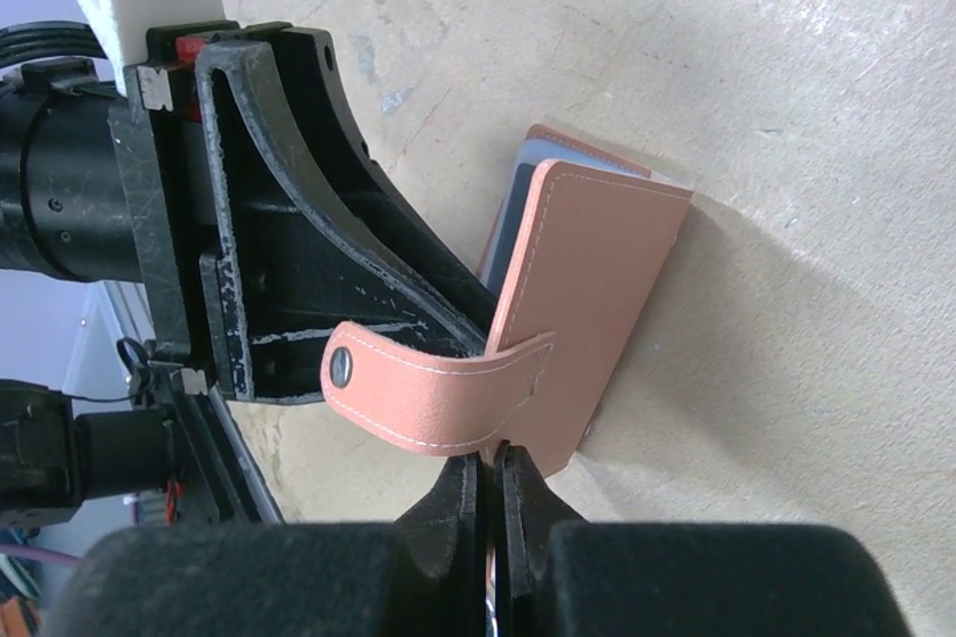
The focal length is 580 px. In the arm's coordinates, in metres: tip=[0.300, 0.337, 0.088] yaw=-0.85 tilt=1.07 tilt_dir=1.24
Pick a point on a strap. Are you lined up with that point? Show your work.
Strap: pixel (440, 398)
Spot straight below the gripper: (634, 448)
Error right in the image ≈ 0.016 m, ignoring height (the point only appears left of the landing spot because of the viewpoint)
Error up in the image ≈ 0.017 m
Image right, in the arm's axes = (cos(yaw), sin(yaw)) = (cos(-0.85), sin(-0.85)) = (0.660, -0.751)
Image up, in the arm's axes = (-sin(yaw), cos(yaw)) = (0.751, 0.660)
Move = error right · image right + error up · image up = 0.016 · (0.660, -0.751) + 0.017 · (0.751, 0.660) = (0.023, -0.001) m
New position = tip + move = (0.300, 0.337) + (0.023, -0.001) = (0.323, 0.336) m
Length of the move = √(0.023² + (-0.001)²) = 0.023 m
Lined up (within 0.02 m)? 0.023 ≥ 0.02, so no
